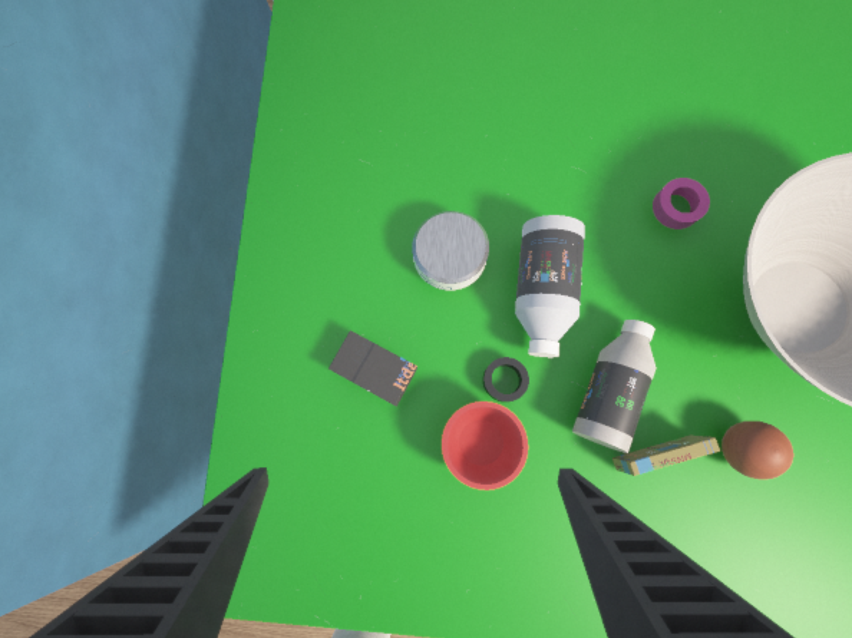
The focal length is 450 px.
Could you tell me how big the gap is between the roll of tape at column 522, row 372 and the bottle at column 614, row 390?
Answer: 2.2 in
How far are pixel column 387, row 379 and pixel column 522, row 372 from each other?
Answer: 5.7 in
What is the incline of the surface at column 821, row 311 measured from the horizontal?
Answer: 0°
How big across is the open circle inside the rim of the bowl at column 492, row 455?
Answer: 2.9 in
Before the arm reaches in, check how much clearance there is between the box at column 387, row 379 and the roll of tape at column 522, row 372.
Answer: 2.9 in
